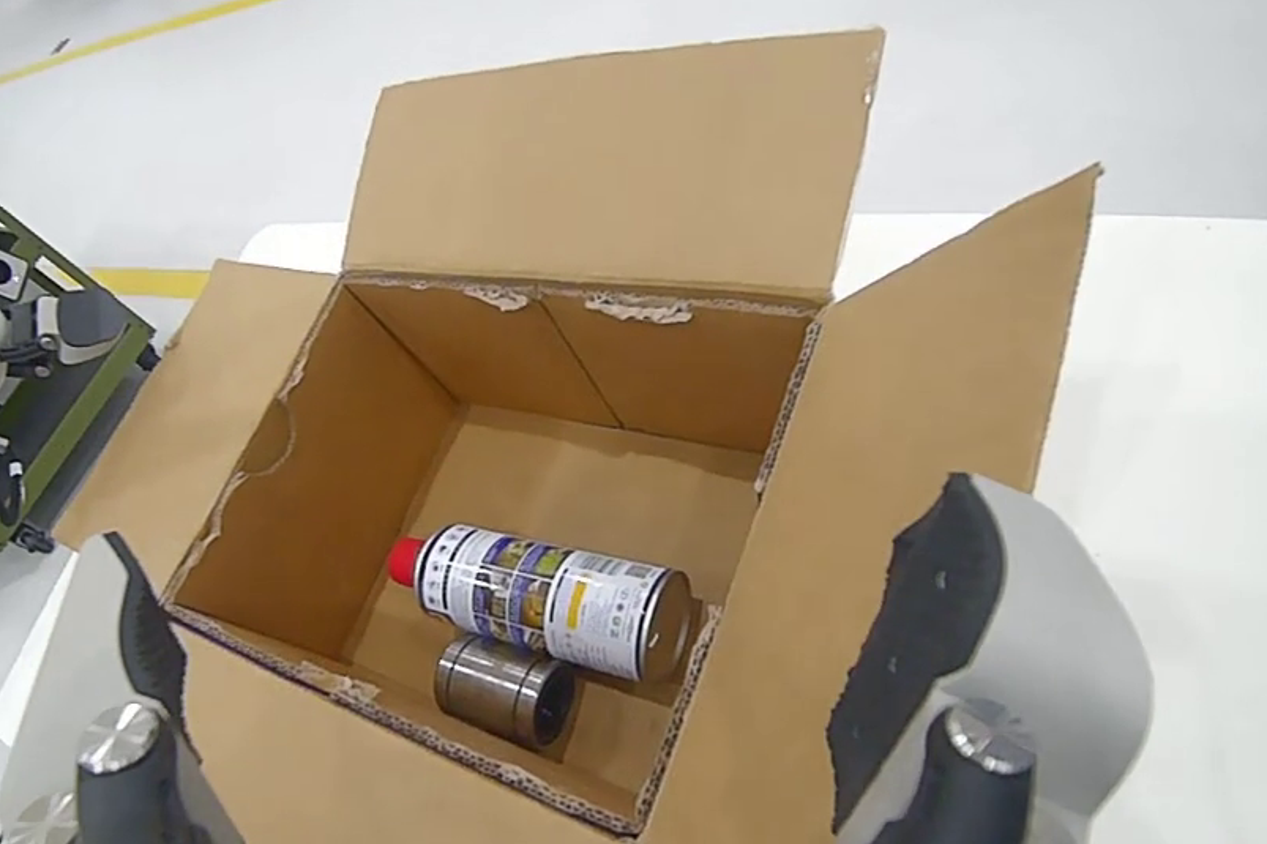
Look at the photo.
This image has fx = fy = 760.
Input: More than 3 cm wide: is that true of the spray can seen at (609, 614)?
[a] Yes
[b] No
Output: [a] Yes
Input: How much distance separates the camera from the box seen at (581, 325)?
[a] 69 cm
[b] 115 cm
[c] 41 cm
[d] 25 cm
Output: [c] 41 cm
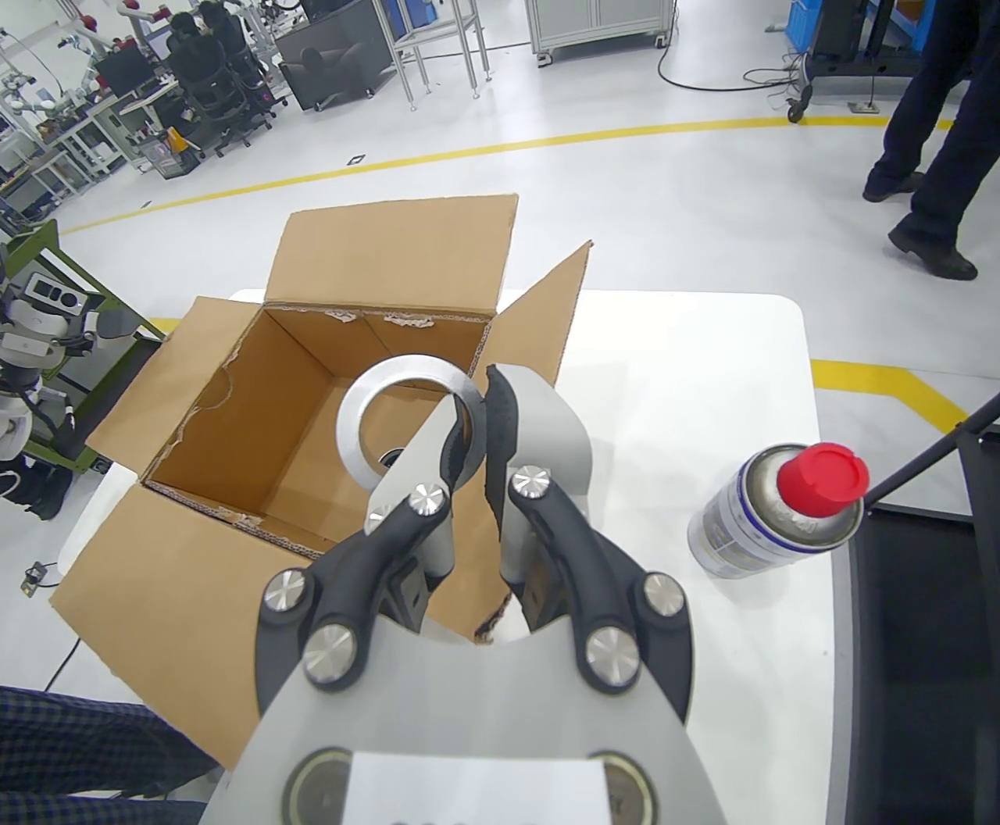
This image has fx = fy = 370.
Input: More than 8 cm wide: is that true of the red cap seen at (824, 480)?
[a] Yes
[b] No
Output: [b] No
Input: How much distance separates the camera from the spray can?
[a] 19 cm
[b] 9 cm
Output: [a] 19 cm
